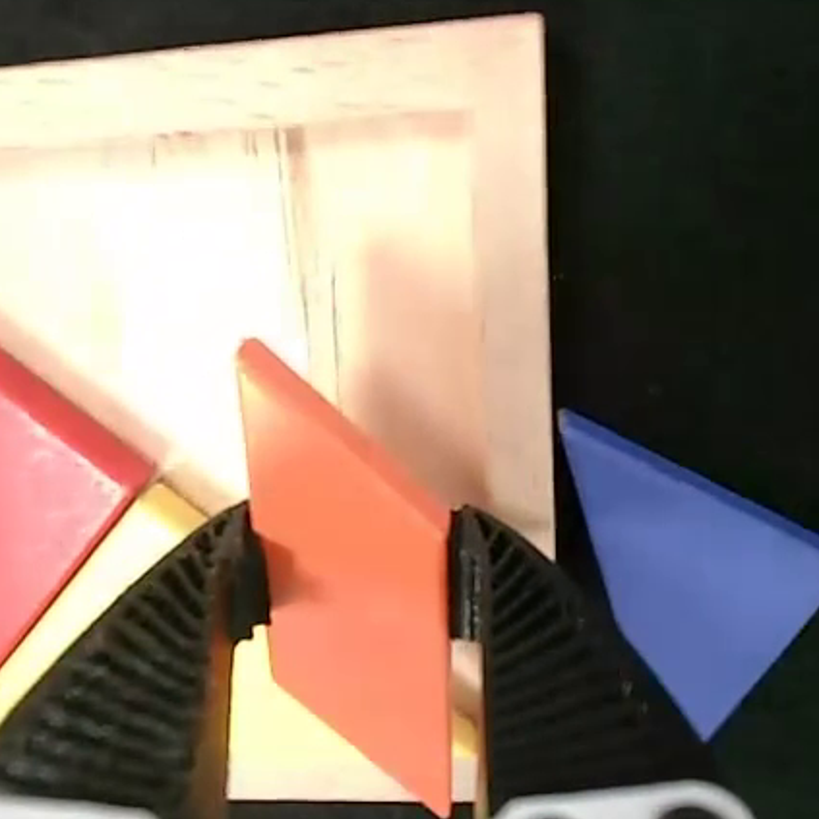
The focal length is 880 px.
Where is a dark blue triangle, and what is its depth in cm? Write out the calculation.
Location: (694, 562)
Endpoints: (564, 472), (783, 654)
Size in the image = √((783 − 564)² + (654 − 472)²) = 285 px
Real size ≈ 4.3 cm
Distance = focal length × real size ÷ size in the image = 880 × 4.3 ÷ 285 = 13.3 cm
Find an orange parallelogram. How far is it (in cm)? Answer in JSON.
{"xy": [353, 610], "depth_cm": 12.5}
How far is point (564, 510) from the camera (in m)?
0.138
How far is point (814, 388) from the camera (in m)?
0.127
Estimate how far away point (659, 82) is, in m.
0.116
